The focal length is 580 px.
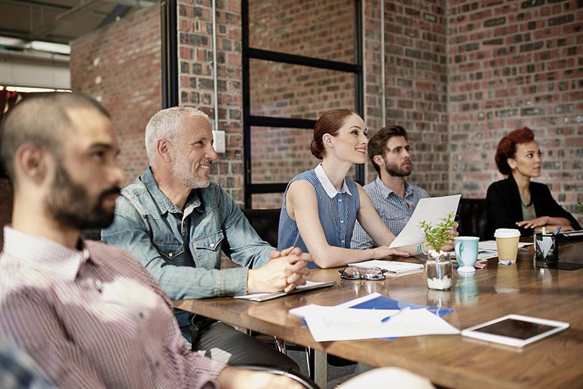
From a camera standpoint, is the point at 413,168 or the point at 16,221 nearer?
the point at 16,221

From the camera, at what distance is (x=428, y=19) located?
5.80 m

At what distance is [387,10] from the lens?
5.41 m

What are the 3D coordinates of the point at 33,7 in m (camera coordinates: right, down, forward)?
(-1.57, -1.14, 3.53)

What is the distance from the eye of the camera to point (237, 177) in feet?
14.2

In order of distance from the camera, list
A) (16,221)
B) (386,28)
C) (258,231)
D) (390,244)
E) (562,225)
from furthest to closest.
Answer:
(386,28) → (562,225) → (258,231) → (390,244) → (16,221)

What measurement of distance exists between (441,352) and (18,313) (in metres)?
0.82

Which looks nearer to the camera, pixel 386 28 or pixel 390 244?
pixel 390 244

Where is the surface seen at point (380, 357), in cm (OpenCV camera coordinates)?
(19, 34, 120)

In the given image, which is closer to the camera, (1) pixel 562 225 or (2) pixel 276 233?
(2) pixel 276 233

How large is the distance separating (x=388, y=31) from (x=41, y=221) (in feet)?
15.7

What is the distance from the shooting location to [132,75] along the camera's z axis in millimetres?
3957

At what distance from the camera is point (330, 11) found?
506cm

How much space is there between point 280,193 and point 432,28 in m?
2.54

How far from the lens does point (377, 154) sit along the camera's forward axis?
3.94m

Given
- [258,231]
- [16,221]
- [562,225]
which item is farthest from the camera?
[562,225]

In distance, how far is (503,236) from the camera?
2.31 metres

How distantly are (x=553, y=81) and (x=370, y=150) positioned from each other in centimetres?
233

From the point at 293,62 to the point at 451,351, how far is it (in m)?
3.90

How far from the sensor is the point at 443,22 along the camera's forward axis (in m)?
5.96

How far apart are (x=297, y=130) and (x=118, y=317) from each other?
3777 mm

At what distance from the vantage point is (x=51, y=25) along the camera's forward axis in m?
3.61

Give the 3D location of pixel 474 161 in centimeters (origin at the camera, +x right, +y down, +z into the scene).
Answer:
(185, -34, 583)
